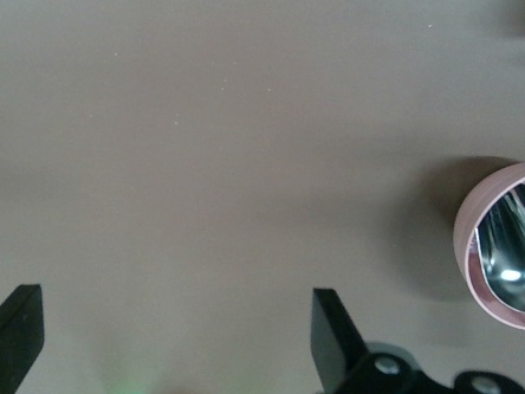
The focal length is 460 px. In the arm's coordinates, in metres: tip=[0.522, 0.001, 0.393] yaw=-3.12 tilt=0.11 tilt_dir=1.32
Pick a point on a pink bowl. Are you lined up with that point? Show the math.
Pink bowl: at (477, 206)
Going straight down, the gripper lands at: (208, 109)
Offset right in the image ~ 0.291 m
Offset up in the image ~ -0.093 m
Image right, in the arm's axes = (cos(yaw), sin(yaw)) = (cos(-3.12), sin(-3.12)) = (-1.000, -0.022)
Image up, in the arm's axes = (-sin(yaw), cos(yaw)) = (0.022, -1.000)
Move = offset right * image right + offset up * image up = 0.291 * (-1.000, -0.022) + (-0.093) * (0.022, -1.000) = (-0.293, 0.087) m
Goal = tip + move = (0.522, 0.001) + (-0.293, 0.087) = (0.229, 0.088) m
Distance to move = sqrt((-0.293)**2 + 0.087**2) = 0.306 m
Lined up (within 0.02 m)? 0.306 >= 0.02, so no
